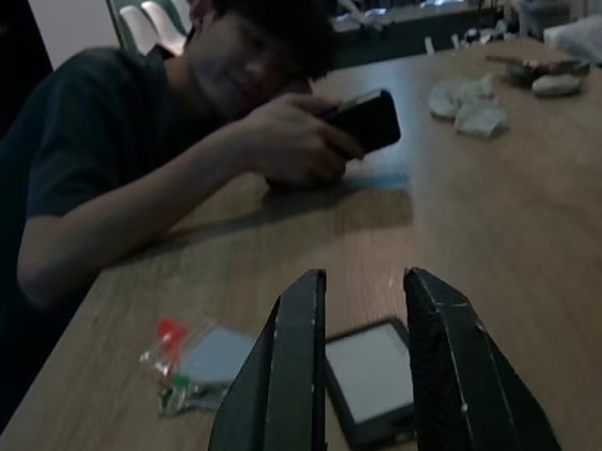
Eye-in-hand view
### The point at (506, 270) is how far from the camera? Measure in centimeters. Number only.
46.7

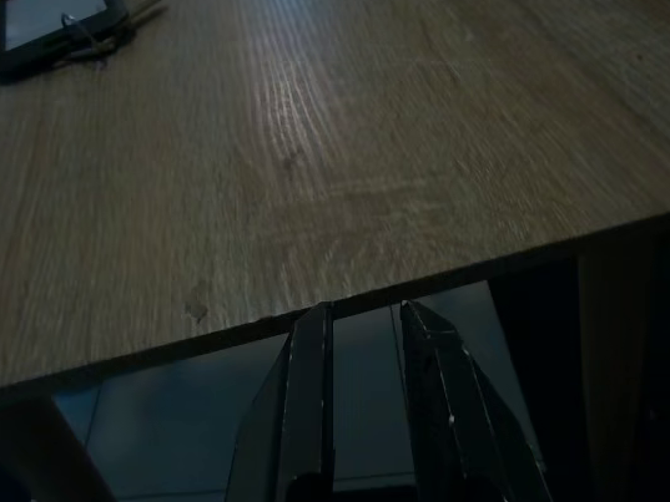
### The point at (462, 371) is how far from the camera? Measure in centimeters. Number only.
8.0

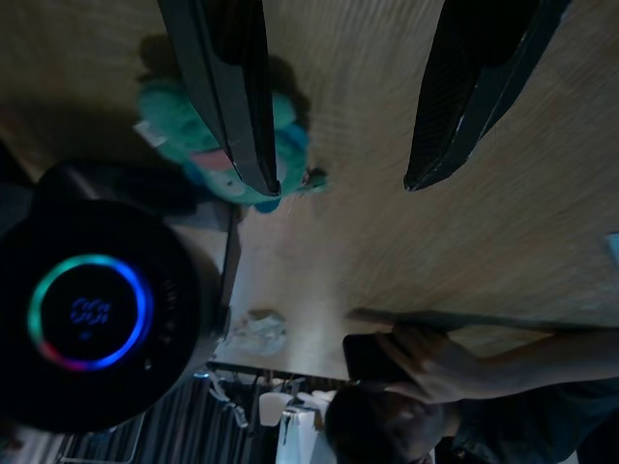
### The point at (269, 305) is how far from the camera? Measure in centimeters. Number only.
58.9

